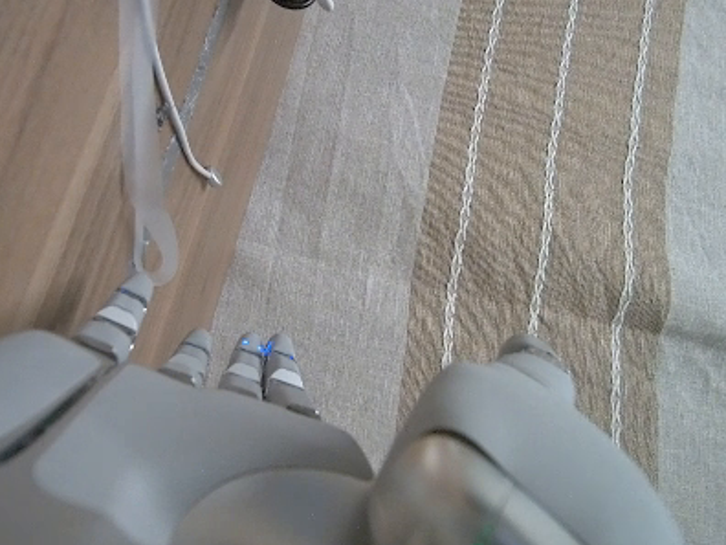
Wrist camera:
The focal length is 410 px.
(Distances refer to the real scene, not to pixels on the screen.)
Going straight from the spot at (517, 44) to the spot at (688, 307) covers 40 cm.
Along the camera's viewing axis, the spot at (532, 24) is 66 cm out.
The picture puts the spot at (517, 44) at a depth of 65 cm.
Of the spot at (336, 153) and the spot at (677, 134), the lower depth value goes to the spot at (336, 153).
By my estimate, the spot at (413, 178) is 57 cm from the camera.
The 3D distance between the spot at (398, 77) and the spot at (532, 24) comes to 22 cm.
